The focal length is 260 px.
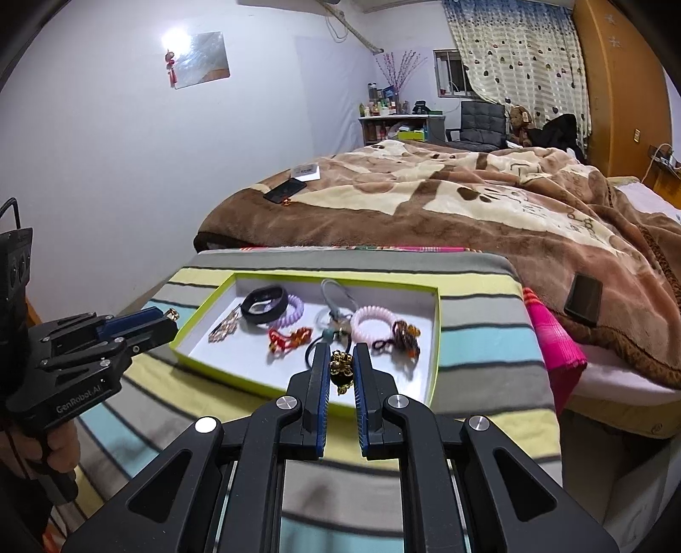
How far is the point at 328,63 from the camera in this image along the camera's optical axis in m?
1.670

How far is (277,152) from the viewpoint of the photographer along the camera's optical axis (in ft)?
5.550

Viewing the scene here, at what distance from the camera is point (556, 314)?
0.331 m

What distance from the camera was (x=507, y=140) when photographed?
1604 mm

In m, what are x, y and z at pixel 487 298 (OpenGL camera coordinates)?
(0.179, -0.016, -0.280)

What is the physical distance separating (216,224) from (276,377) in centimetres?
73.9

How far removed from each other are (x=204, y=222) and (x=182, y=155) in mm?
749

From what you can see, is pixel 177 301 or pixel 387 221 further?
pixel 387 221

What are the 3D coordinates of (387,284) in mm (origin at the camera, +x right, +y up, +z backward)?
(55, 1, -289)

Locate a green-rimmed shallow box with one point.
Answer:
(434,340)

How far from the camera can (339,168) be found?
3.331 feet

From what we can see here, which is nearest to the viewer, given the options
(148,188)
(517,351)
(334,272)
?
(517,351)

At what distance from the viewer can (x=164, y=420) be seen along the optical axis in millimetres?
205

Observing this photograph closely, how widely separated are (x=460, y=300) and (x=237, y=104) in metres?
1.762

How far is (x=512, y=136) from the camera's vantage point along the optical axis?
1618mm

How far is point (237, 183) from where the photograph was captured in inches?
60.88

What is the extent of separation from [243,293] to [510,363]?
1.141 ft

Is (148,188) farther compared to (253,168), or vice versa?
(253,168)
